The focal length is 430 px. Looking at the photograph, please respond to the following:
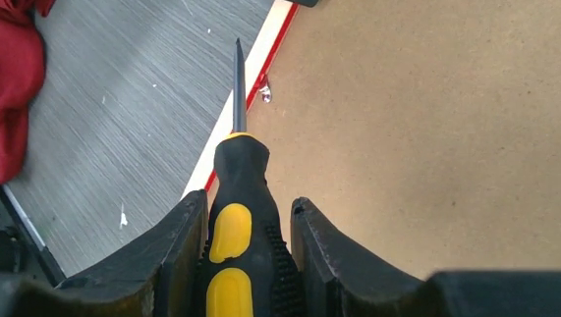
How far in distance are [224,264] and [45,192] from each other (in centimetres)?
41.4

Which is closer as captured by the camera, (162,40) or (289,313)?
(289,313)

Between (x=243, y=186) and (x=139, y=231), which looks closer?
(x=243, y=186)

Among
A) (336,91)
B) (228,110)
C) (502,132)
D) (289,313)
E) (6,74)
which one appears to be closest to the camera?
(289,313)

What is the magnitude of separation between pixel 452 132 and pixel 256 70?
5.54 inches

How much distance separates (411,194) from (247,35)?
0.176 m

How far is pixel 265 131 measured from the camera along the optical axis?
1.028ft

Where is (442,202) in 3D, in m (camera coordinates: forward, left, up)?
(0.254, -0.095, -0.026)

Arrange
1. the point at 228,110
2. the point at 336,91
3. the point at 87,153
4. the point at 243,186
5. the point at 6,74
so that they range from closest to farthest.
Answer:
1. the point at 243,186
2. the point at 336,91
3. the point at 228,110
4. the point at 87,153
5. the point at 6,74

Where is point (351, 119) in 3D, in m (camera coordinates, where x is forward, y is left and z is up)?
(0.283, -0.046, 0.026)

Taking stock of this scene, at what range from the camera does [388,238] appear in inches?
10.50

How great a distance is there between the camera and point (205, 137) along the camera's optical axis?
348mm

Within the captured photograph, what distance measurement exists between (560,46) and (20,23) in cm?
51.1

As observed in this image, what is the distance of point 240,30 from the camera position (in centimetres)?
33.9

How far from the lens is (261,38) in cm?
31.1

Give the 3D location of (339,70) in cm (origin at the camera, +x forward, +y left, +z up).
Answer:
(28.9, -3.9, 6.0)

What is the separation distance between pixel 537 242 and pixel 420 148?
3.10 inches

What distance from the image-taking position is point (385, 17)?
0.909 ft

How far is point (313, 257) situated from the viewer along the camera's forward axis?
0.310 ft

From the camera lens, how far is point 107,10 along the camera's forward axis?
42.0 centimetres

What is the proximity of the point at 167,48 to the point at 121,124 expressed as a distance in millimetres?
86

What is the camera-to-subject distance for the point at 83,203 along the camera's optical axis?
0.416 meters

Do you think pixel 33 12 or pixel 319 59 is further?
pixel 33 12
